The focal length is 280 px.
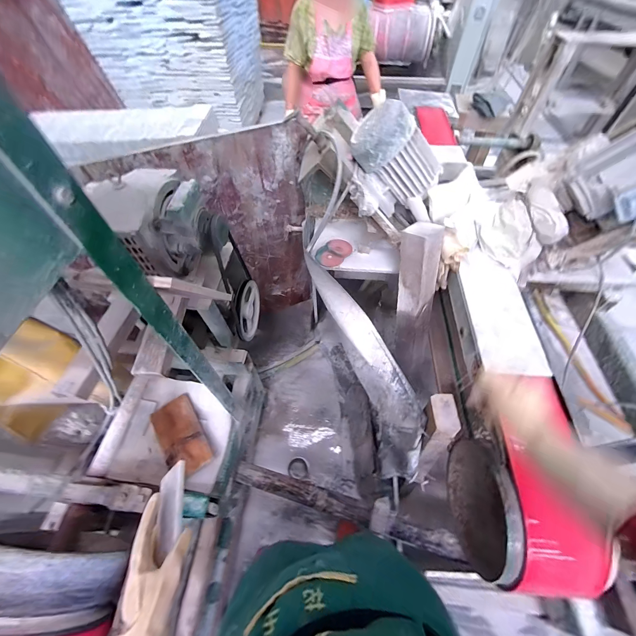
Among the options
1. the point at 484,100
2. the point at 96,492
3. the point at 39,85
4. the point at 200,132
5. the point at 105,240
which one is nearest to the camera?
the point at 105,240

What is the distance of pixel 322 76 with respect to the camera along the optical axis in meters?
1.30

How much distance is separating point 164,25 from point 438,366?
247.3 centimetres

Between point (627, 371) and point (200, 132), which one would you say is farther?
point (200, 132)

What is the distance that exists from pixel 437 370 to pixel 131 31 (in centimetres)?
255.3

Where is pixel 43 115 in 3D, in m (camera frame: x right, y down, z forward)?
(-1.101, -0.813, 1.133)

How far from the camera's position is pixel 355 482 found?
1.15 m

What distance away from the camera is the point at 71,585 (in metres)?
0.47

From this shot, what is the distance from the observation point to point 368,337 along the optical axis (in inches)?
31.72

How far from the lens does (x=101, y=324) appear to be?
2.320 feet

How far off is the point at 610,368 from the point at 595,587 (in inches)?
30.81

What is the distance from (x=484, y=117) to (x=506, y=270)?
136.9cm

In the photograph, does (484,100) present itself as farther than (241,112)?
No

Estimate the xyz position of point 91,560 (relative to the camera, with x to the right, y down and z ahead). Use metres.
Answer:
(-0.400, 0.428, 0.500)

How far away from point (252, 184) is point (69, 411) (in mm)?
1228

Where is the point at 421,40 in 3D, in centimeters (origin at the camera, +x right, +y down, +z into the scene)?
(69.5, -186.2, 189.8)

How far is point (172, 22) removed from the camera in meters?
1.70

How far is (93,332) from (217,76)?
2.30 m

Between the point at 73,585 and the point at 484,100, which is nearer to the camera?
the point at 73,585

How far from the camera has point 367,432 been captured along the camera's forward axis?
43.26 inches

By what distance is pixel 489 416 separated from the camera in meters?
0.42

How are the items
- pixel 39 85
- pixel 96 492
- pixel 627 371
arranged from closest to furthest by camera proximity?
pixel 96 492
pixel 627 371
pixel 39 85

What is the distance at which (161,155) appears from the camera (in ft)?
2.57
